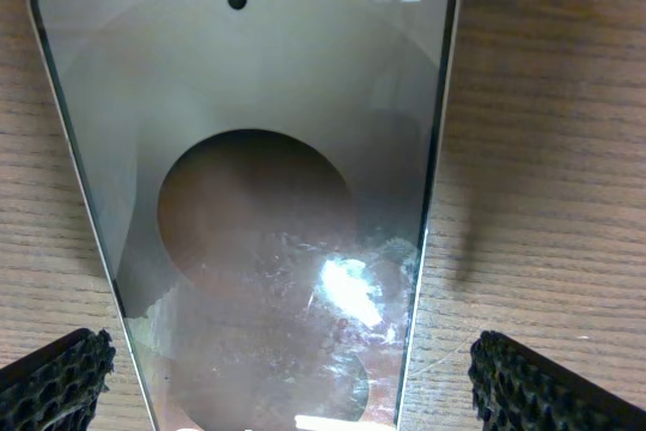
Distance from the claw tips to the phone is estimated at 2 in.
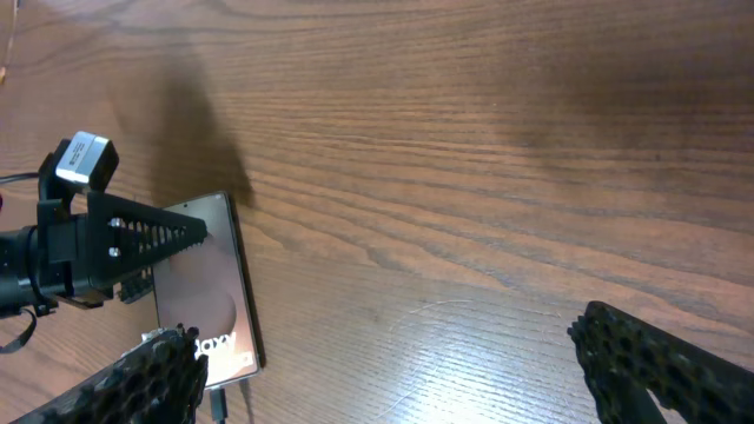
Distance from the claw tips to the phone is estimated at 11 in.
